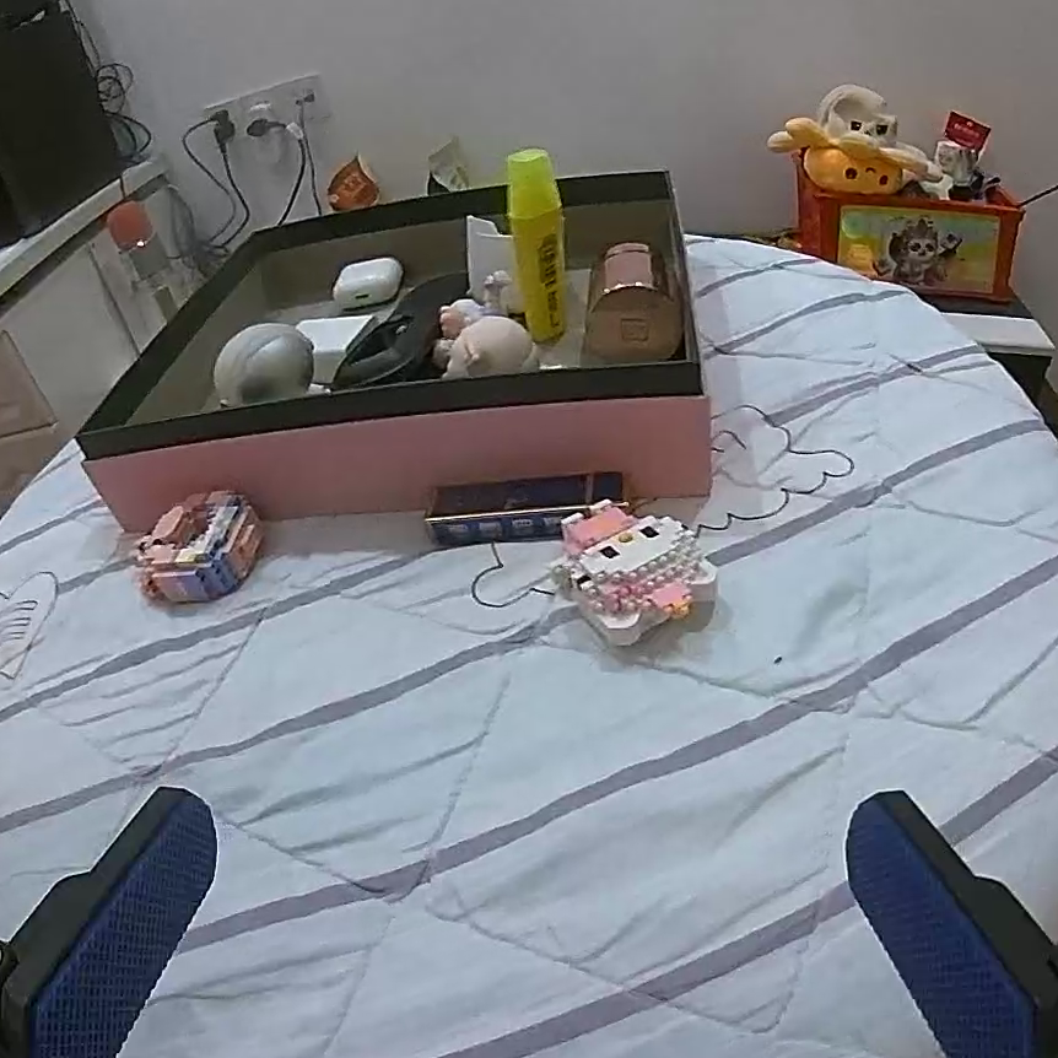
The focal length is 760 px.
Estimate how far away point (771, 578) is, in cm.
25.5
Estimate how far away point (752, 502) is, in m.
0.284
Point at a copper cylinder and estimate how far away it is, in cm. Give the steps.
Pixel: (632, 305)
Edge pixels: (589, 301), (678, 301)
Size in the image = 678 - 589 = 89 px
Physical size: about 4.1 cm
Depth = focal length * physical size / size in the image = 760 * 4.1 / 89 = 35.0 cm
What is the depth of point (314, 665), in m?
0.265
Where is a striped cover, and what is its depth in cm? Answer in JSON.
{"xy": [529, 1008], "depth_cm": 17.1}
